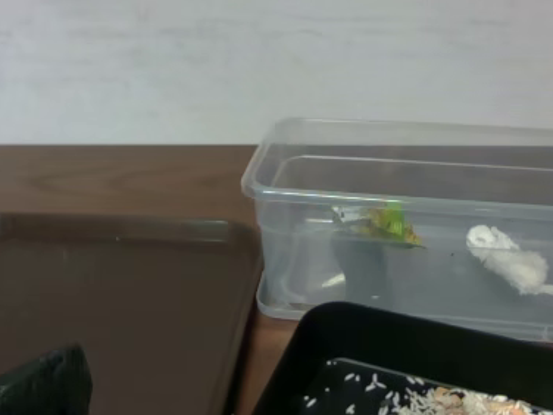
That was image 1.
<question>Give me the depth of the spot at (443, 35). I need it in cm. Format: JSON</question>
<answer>{"answer_cm": 53}</answer>
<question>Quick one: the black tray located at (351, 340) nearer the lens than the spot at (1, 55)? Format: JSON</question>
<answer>{"answer": true}</answer>
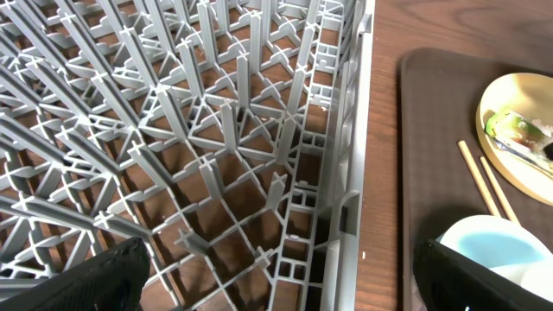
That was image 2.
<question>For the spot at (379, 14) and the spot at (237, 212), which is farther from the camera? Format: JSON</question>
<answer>{"answer": "spot at (379, 14)"}</answer>
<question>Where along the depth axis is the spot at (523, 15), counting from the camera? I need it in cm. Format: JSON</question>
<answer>{"answer_cm": 45}</answer>
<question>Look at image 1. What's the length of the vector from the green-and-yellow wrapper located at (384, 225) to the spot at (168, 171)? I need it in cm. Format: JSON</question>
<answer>{"answer_cm": 34}</answer>
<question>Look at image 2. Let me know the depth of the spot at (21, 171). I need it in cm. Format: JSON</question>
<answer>{"answer_cm": 26}</answer>
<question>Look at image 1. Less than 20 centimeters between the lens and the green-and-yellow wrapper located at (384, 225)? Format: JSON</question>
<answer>{"answer": false}</answer>
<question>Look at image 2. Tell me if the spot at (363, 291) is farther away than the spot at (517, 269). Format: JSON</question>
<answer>{"answer": true}</answer>
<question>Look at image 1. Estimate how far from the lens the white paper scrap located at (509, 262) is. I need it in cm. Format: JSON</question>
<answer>{"answer_cm": 29}</answer>
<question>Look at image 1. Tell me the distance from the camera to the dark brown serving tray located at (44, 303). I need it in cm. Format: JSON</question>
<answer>{"answer_cm": 37}</answer>
